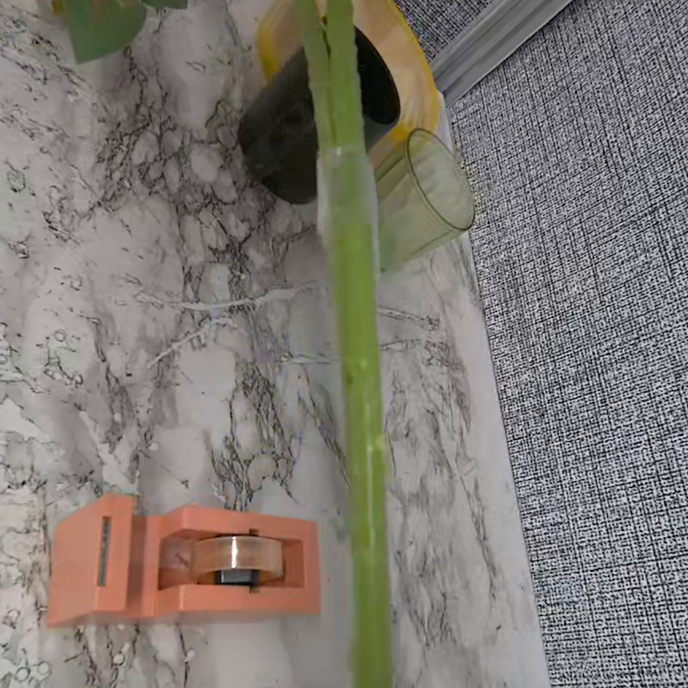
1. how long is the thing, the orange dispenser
roughly 4.9 inches
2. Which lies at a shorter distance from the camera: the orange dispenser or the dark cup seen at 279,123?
the orange dispenser
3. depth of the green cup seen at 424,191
roughly 18.7 inches
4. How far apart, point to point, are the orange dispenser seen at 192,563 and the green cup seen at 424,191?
roughly 13.4 inches
